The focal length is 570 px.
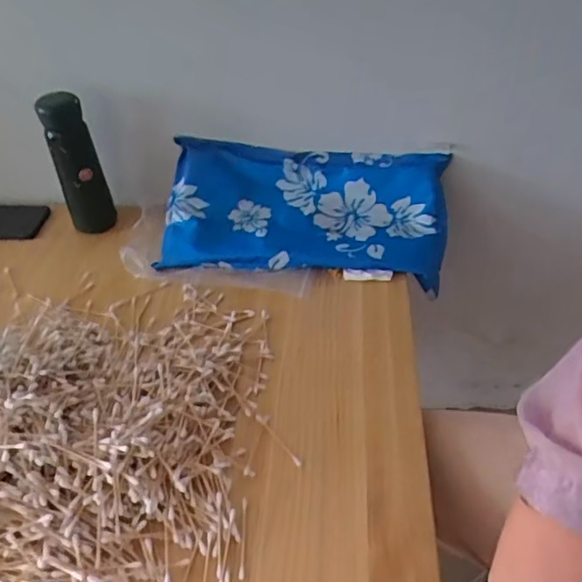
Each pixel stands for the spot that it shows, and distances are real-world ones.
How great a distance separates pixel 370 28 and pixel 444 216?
269mm

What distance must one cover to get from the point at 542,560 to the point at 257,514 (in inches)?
9.34

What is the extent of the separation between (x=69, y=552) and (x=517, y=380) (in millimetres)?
732

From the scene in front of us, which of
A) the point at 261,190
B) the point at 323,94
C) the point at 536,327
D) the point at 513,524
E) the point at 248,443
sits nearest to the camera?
the point at 513,524

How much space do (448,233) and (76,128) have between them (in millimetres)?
464

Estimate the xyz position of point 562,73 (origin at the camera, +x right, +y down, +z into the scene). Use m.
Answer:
(0.323, -0.259, 0.672)

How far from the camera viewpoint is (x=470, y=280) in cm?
74.5

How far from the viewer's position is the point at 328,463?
511 millimetres

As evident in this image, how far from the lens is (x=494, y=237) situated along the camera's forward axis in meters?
0.676

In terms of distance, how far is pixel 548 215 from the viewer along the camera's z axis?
67.7cm

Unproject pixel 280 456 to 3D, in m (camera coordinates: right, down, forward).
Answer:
(-0.010, 0.151, 0.516)

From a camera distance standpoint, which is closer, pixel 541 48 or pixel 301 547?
pixel 301 547

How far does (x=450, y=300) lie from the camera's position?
0.779 metres

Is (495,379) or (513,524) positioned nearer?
(513,524)

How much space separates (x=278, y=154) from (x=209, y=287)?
0.561 ft

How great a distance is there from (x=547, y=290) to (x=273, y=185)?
1.359 ft

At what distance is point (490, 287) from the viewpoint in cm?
76.4

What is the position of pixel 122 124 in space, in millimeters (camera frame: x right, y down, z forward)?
(-208, -204, 695)

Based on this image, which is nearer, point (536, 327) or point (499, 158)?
point (499, 158)

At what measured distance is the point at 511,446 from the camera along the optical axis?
1.644 ft

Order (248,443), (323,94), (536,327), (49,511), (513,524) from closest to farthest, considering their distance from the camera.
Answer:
(513,524) → (49,511) → (248,443) → (323,94) → (536,327)

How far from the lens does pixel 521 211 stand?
2.201 ft

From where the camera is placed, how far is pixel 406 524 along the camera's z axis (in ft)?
1.553
